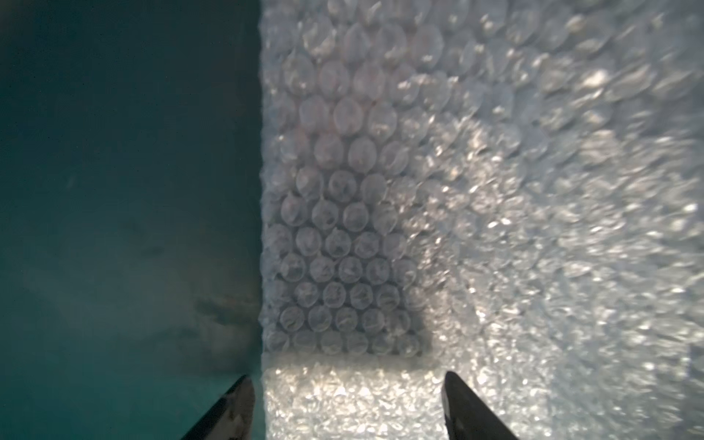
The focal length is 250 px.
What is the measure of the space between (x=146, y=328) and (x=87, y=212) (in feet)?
0.143

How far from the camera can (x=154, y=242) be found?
8.5 centimetres

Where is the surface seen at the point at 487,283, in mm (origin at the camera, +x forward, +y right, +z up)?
(89, 50, -19)

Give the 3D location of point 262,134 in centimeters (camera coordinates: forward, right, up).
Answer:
(7.6, -2.7, 2.7)

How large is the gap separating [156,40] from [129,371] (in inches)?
4.42

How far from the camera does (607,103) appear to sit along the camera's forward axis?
0.070 metres

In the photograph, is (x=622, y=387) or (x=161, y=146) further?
(x=622, y=387)

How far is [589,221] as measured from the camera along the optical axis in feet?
0.259

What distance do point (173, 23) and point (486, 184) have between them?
101 millimetres

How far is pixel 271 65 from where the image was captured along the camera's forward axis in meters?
0.071

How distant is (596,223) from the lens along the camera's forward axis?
79 mm

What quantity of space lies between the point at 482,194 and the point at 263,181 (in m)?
0.070

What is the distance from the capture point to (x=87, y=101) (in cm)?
7.4

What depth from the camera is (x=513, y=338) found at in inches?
3.70

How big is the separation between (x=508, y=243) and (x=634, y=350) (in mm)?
69

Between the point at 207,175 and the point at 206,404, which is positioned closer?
the point at 207,175

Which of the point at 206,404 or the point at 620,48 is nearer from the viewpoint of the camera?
the point at 620,48

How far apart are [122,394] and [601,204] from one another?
187mm

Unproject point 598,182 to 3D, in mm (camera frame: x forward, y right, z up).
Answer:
(75, 76, 13)

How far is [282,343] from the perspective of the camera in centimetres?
9.3

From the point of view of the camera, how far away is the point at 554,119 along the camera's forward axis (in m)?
0.071
